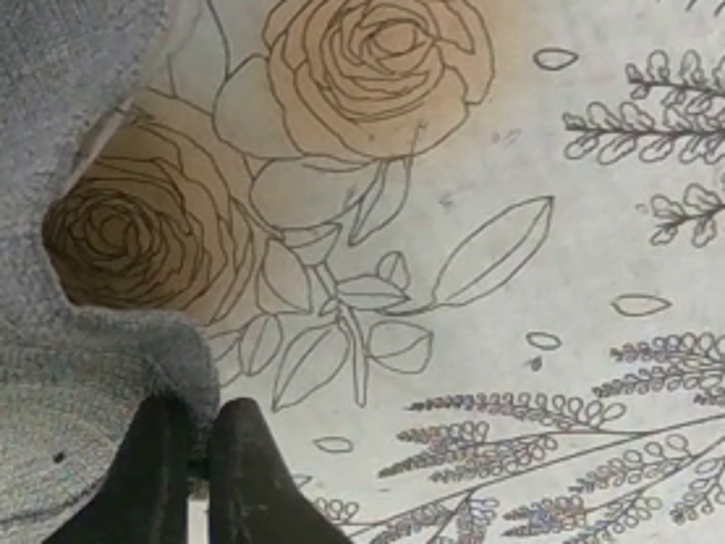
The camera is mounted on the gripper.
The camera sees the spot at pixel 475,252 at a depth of 15 cm.
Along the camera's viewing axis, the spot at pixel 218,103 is 14 cm out.
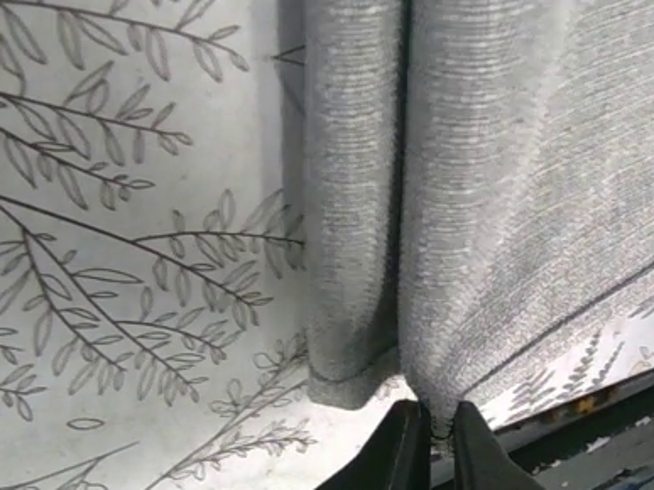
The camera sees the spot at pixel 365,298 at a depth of 14 cm.
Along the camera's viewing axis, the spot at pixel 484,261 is 16 cm out.
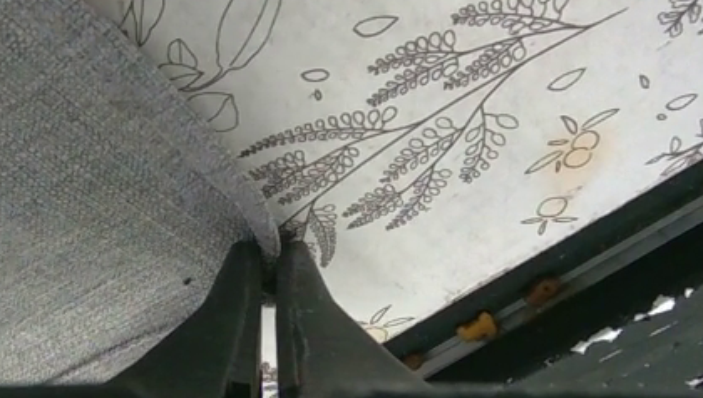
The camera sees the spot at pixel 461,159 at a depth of 14 cm.
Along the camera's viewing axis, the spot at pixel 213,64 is 12 cm out.
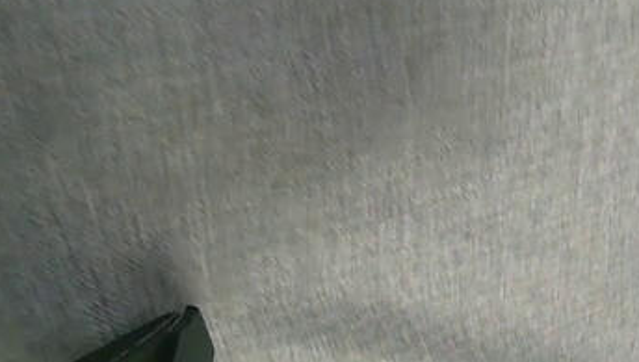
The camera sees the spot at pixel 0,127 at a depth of 13 cm.
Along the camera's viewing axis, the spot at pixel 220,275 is 16 cm out.
